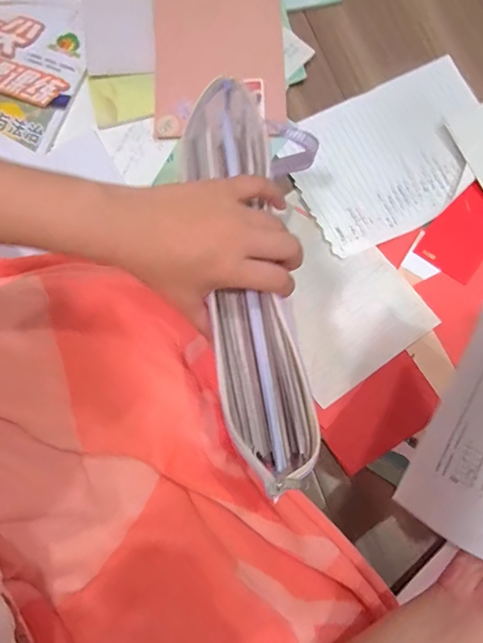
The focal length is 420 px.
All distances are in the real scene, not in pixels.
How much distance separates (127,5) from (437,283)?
0.575 meters

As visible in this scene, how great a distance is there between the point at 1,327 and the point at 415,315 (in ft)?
1.446

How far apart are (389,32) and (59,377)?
25.43 inches

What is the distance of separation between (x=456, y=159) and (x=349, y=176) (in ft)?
0.472

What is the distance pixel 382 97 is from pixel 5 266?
54.7 cm

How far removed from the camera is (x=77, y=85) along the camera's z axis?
60.4 centimetres

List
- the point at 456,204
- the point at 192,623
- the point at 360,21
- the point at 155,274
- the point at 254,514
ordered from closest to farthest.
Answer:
the point at 155,274, the point at 192,623, the point at 254,514, the point at 456,204, the point at 360,21

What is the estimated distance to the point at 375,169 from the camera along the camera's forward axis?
22.53 inches

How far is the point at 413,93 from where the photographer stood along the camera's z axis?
0.585 metres

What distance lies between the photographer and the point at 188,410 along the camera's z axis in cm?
40.3

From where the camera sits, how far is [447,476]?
0.318 m

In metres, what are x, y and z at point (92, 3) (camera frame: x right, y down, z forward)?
(-0.212, -0.452, 0.621)

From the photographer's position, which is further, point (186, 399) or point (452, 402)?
point (186, 399)

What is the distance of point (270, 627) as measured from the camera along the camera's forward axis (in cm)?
33.3

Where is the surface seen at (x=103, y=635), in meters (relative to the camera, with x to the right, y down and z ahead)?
(-0.114, 0.261, 0.340)

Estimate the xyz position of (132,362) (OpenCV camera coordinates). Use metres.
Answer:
(-0.099, 0.038, 0.385)

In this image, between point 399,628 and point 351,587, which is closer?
point 399,628

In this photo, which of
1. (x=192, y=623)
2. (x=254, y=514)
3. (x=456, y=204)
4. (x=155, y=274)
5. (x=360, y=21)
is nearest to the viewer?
(x=155, y=274)

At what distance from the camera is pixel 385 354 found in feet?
1.629

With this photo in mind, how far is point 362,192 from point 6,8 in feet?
1.865

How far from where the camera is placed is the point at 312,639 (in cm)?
33.2

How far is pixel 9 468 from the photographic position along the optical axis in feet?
1.099

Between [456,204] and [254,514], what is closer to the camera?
[254,514]
